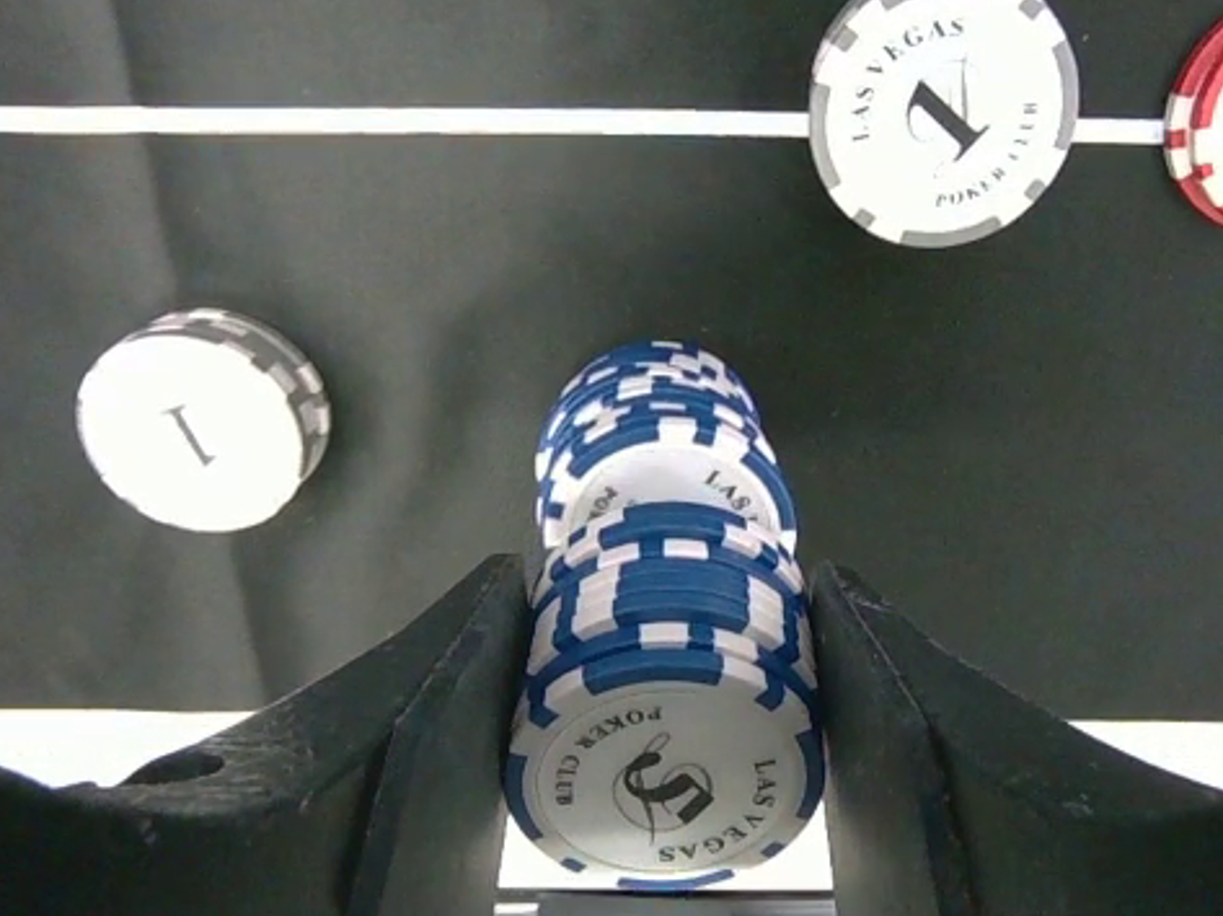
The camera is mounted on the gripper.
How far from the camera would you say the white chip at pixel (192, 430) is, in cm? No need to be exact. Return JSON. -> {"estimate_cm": 18}
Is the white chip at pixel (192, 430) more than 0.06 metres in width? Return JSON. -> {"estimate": false}
